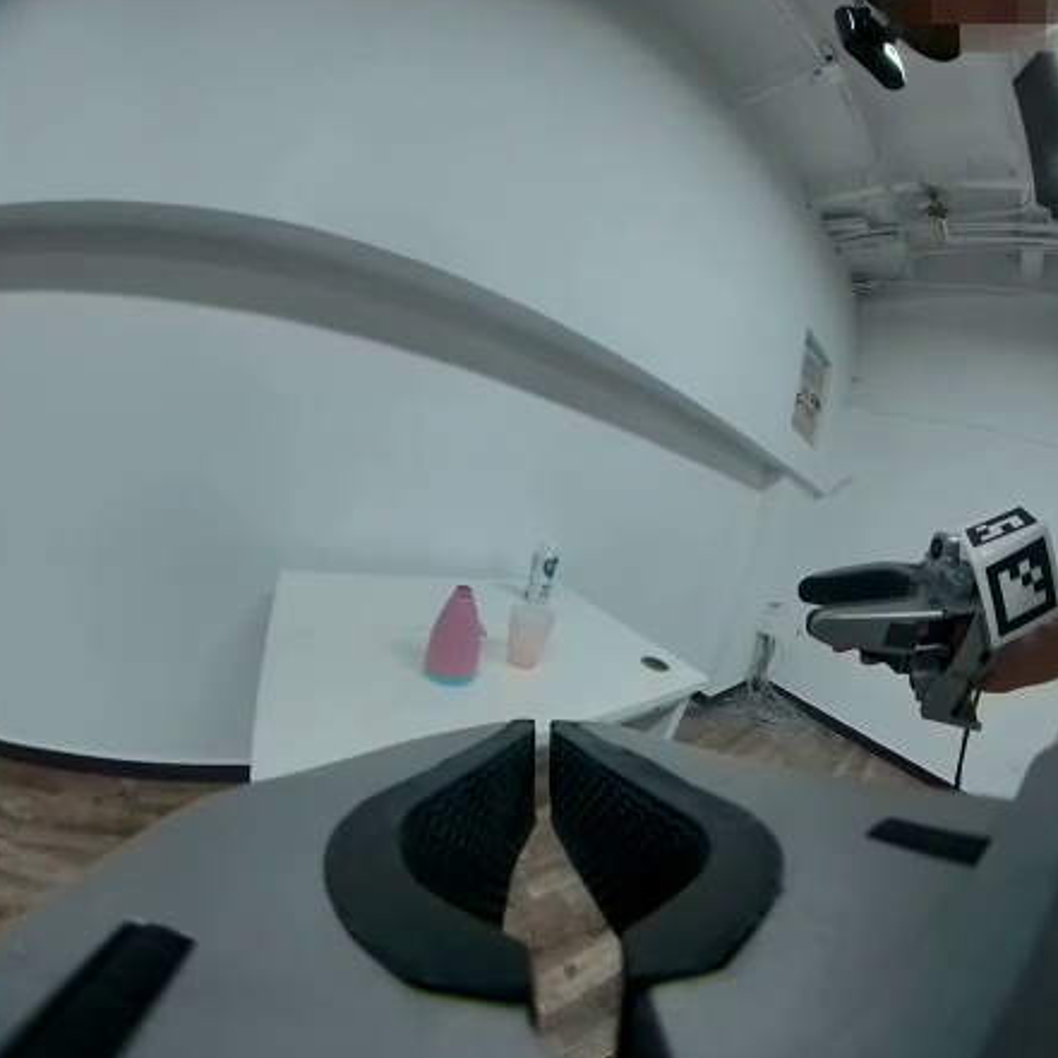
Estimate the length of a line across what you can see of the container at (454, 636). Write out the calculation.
Actual size ≈ 15.1 cm
Edges: (444, 683), (471, 588)
Size in pixels = √((471 − 444)² + (683 − 588)²) = 99 px
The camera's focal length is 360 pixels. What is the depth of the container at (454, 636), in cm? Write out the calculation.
Depth = focal length × actual size / size in pixels = 360 × 15.1 / 99 = 54.9 cm
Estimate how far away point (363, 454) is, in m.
0.829
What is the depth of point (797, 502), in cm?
207.8
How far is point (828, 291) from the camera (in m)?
1.619
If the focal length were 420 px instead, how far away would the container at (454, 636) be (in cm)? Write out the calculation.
Depth = focal length × actual size / size in pixels = 420 × 15.1 / 99 = 64.1 cm
